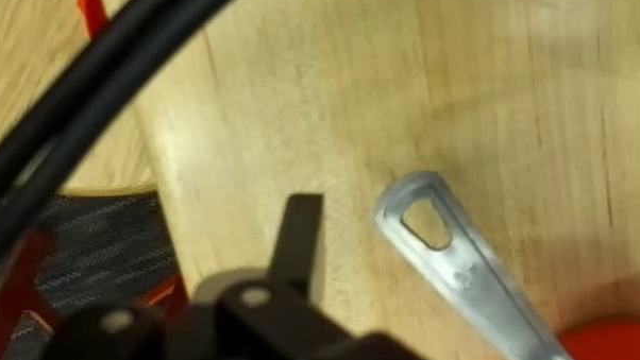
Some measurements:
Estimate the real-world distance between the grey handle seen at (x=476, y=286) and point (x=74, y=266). Straight-line distance, the grey handle seen at (x=476, y=286) to point (x=74, y=266): 1.219 m.
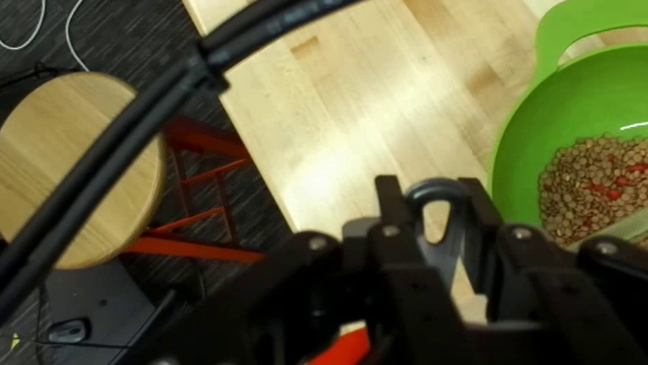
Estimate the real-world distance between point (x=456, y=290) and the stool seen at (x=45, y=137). Straight-line distance, point (x=456, y=290) to the stool seen at (x=45, y=137): 0.812 m.
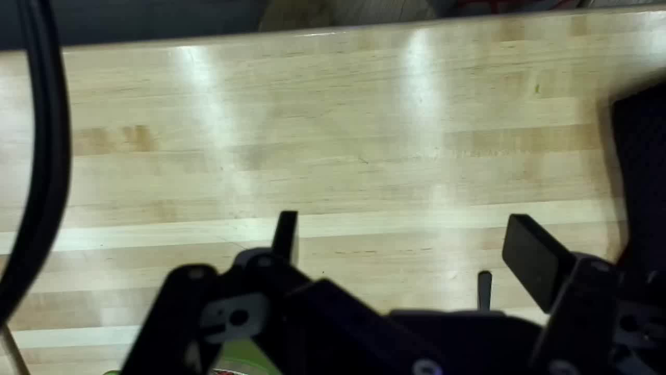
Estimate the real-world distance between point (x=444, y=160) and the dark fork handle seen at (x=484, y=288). Straight-line distance, point (x=444, y=160) to the dark fork handle seen at (x=484, y=288): 0.158 m.
